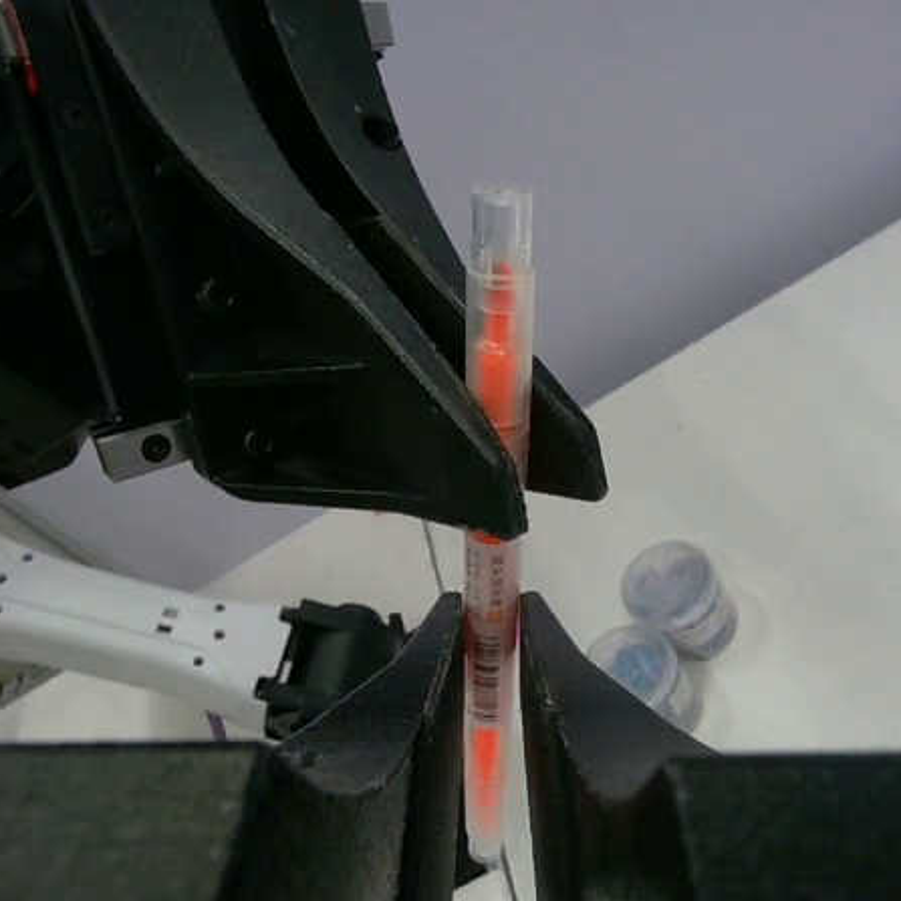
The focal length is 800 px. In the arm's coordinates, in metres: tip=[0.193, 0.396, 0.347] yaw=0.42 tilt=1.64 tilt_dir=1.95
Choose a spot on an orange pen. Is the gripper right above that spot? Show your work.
Orange pen: at (498, 283)
Spot straight below the gripper: (492, 591)
Gap right in the image ≈ 0.030 m
Gap up in the image ≈ 0.004 m
Image right, in the arm's axes = (cos(yaw), sin(yaw)) = (cos(0.42), sin(0.42)) = (0.913, 0.408)
Image up, in the arm's axes = (-sin(yaw), cos(yaw)) = (-0.408, 0.913)
Move = gap right * image right + gap up * image up = 0.030 * (0.913, 0.408) + 0.004 * (-0.408, 0.913) = (0.026, 0.016) m
Goal = tip + move = (0.193, 0.396) + (0.026, 0.016) = (0.219, 0.412) m
Length of the move = sqrt(0.026^2 + 0.016^2) = 0.031 m
Lined up (within 0.02 m)? 0.031 >= 0.02, so no
